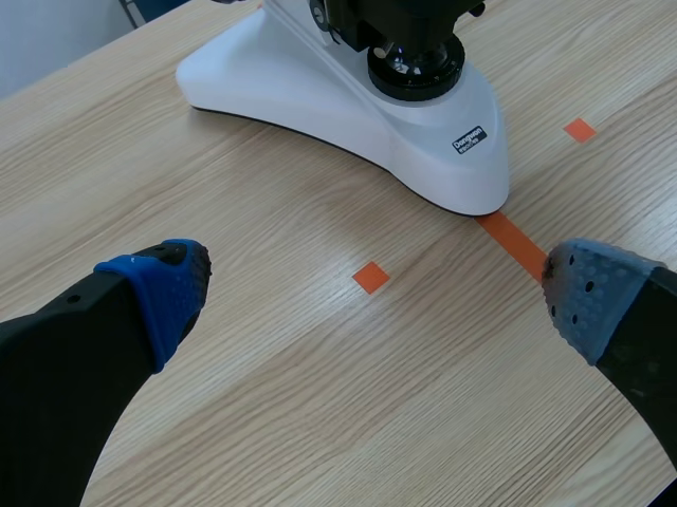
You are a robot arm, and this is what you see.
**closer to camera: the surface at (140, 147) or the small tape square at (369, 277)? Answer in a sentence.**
Of the two, the surface at (140, 147) and the small tape square at (369, 277), the one nearest the camera is the small tape square at (369, 277).

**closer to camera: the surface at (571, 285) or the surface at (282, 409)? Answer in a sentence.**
Of the two, the surface at (571, 285) and the surface at (282, 409), the one nearest the camera is the surface at (571, 285).

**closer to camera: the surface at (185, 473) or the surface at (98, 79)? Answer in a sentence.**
Of the two, the surface at (185, 473) and the surface at (98, 79), the one nearest the camera is the surface at (185, 473).

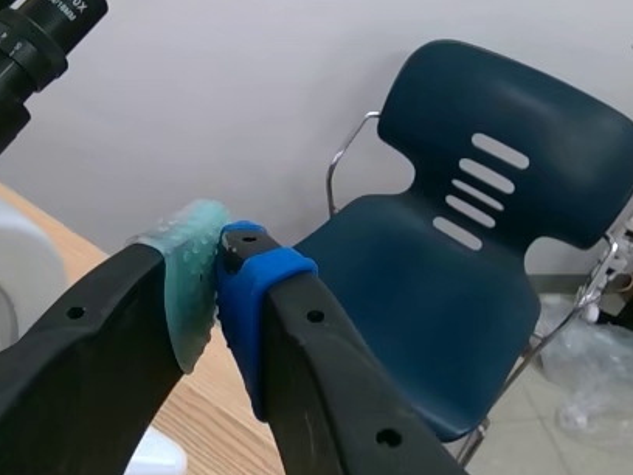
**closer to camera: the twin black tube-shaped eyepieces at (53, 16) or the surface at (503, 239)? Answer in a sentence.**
Of the two, the twin black tube-shaped eyepieces at (53, 16) and the surface at (503, 239), the one nearest the camera is the twin black tube-shaped eyepieces at (53, 16).

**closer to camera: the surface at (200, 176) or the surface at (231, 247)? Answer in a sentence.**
Of the two, the surface at (200, 176) and the surface at (231, 247), the one nearest the camera is the surface at (231, 247).

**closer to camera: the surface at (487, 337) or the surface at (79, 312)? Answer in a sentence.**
Of the two, the surface at (487, 337) and the surface at (79, 312), the one nearest the camera is the surface at (79, 312).

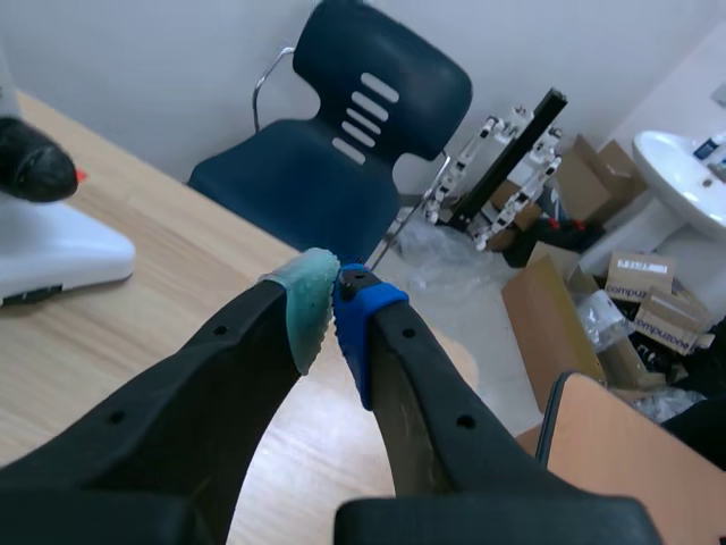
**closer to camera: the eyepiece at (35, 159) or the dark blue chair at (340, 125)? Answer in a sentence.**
Of the two, the eyepiece at (35, 159) and the dark blue chair at (340, 125), the one nearest the camera is the eyepiece.

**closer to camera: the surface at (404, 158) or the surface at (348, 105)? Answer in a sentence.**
Of the two, the surface at (404, 158) and the surface at (348, 105), the one nearest the camera is the surface at (348, 105).

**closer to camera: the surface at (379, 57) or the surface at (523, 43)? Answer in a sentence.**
Of the two, the surface at (379, 57) and the surface at (523, 43), the one nearest the camera is the surface at (379, 57).

